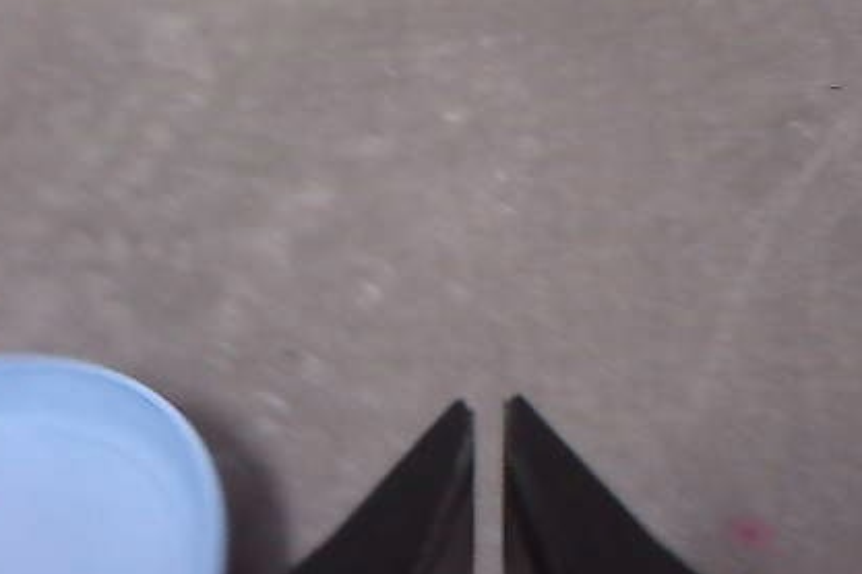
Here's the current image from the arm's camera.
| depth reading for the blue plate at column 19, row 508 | 30.1 centimetres |
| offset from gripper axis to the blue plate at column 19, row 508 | left 14.9 centimetres, down 12.7 centimetres |
